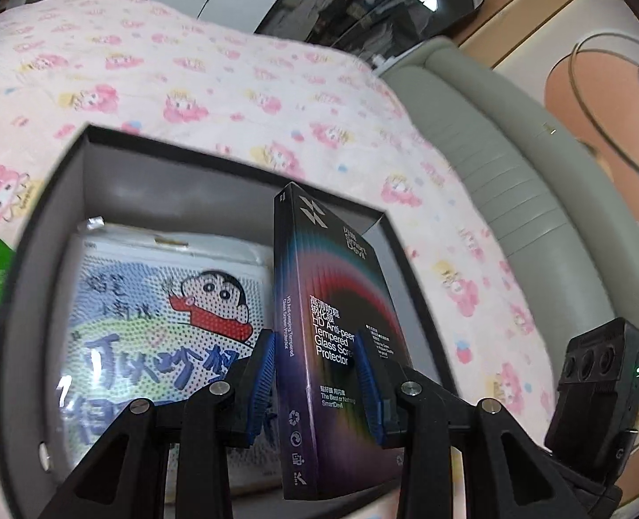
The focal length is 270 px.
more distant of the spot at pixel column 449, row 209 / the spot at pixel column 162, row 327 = The spot at pixel column 449, row 209
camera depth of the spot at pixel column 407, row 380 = 8.0 cm
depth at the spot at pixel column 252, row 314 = 20.0 cm
